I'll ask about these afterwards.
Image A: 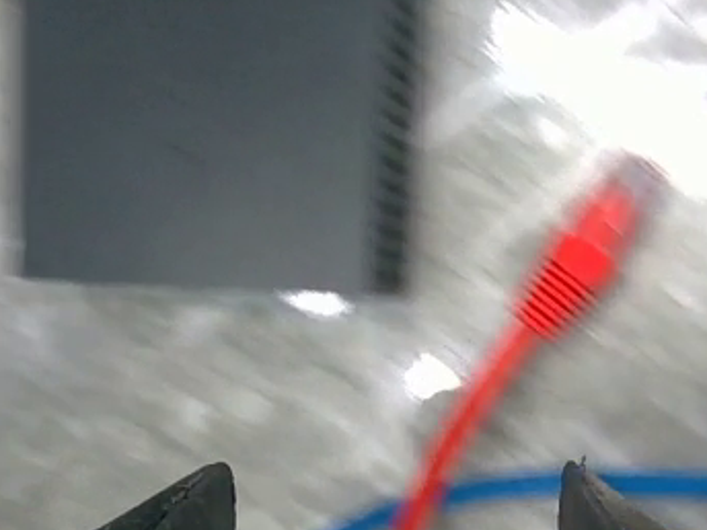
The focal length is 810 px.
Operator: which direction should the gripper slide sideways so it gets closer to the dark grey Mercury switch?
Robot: Left.
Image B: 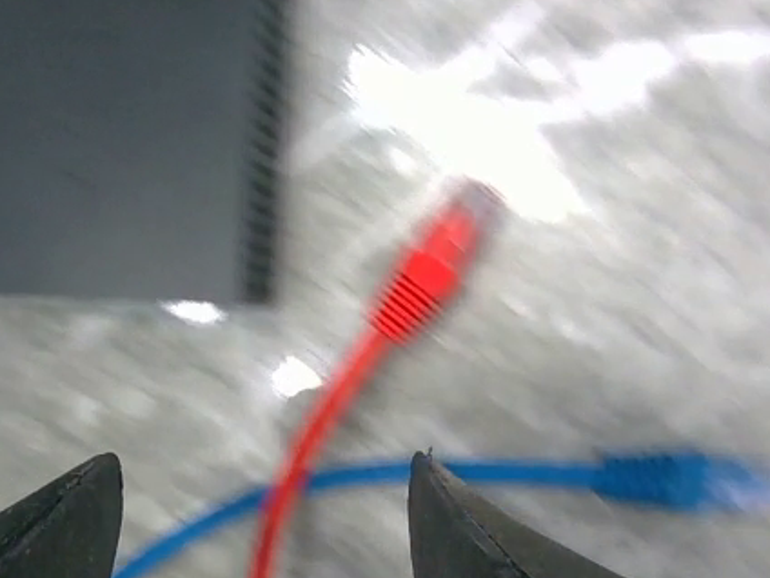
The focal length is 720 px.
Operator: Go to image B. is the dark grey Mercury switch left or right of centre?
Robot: Left.
